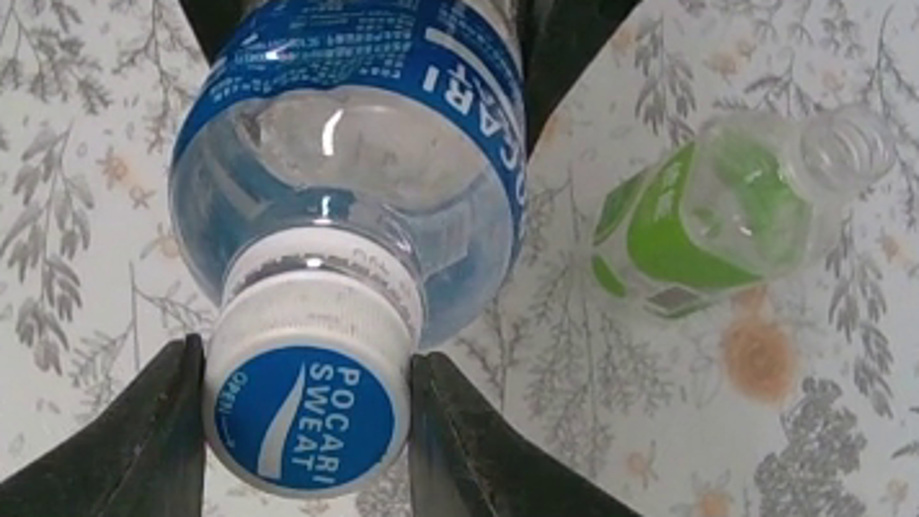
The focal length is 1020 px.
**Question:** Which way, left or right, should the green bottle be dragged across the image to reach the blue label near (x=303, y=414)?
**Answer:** left

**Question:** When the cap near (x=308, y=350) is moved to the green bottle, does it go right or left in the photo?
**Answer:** right

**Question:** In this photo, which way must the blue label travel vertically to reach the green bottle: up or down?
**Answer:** up

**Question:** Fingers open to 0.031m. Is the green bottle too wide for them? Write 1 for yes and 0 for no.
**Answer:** 1

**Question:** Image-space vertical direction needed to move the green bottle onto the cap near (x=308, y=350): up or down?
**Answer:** down

